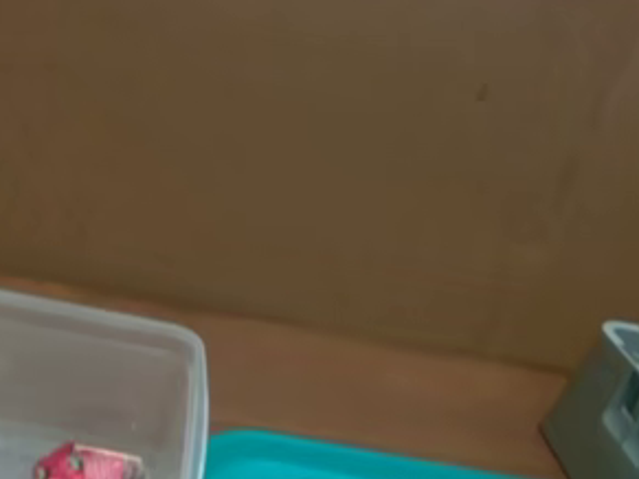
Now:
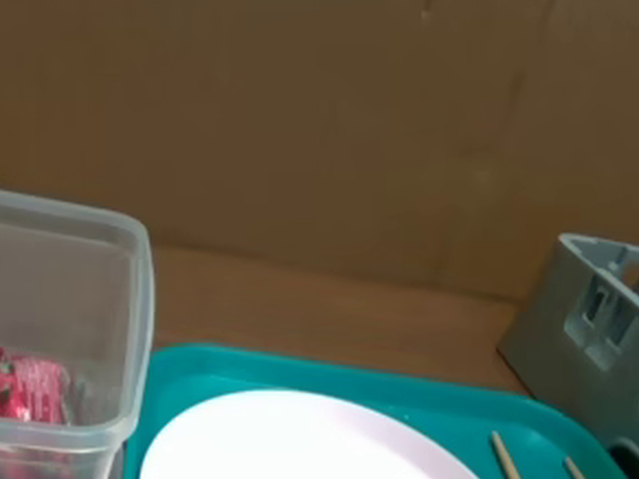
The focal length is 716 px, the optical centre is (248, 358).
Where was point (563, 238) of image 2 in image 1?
[606, 327]
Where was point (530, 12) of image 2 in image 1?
[583, 105]
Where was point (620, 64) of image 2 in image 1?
out of view
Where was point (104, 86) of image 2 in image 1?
[172, 172]
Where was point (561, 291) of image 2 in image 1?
[601, 381]
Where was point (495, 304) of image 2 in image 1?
[541, 375]
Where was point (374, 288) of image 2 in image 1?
[421, 359]
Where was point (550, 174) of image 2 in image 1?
[600, 255]
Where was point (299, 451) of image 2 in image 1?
out of view
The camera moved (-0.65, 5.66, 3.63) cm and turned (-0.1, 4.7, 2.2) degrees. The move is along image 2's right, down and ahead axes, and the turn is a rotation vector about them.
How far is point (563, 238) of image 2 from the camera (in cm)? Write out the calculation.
Same point in image 1: (606, 327)
Lens distortion: small
Without the rotation = (606, 327) rotated by (0.1, -4.7, -2.2) degrees = (534, 315)
Disparity in y = 315 - 238 = 77 px
Pixels from centre = 315 - 358 = -43 px
Depth = (focal length * move down - pixels from centre * move ahead) / disparity = (716 * 5.66 - (-43) * 3.63) / 77 = (4052.56 - (-156.09)) / 77 = 4208.65 / 77 = 54.7 cm
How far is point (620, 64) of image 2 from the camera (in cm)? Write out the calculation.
Same point in image 1: out of view, so can't triangulate
Depth by eye ~ 57.7 cm
